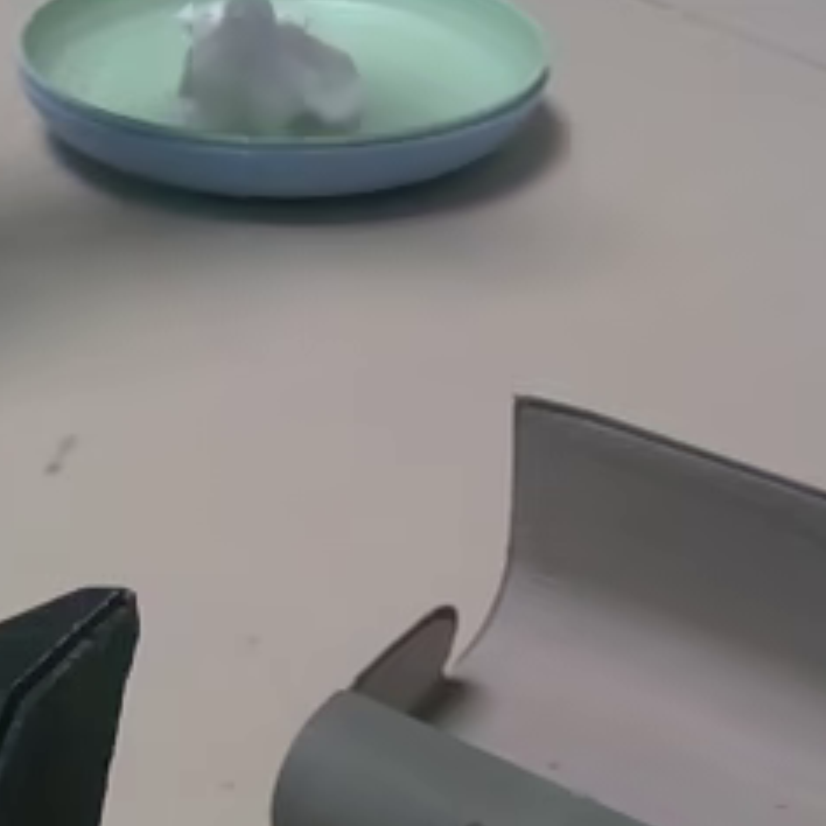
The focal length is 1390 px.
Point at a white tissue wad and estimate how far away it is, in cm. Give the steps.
Pixel: (264, 75)
Opposite edges: (187, 63), (351, 63)
Apparent span = 351 - 187 = 164 px
Real span ≈ 5.5 cm
Depth = focal length · real span / apparent span = 1390 · 5.5 / 164 = 46.6 cm
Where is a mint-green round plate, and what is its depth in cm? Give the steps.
Pixel: (449, 50)
Opposite edges: (22, 56), (547, 56)
Apparent span = 547 - 22 = 525 px
Real span ≈ 18.4 cm
Depth = focal length · real span / apparent span = 1390 · 18.4 / 525 = 48.7 cm
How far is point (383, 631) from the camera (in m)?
0.276
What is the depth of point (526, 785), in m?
0.210
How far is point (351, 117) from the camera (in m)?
0.457
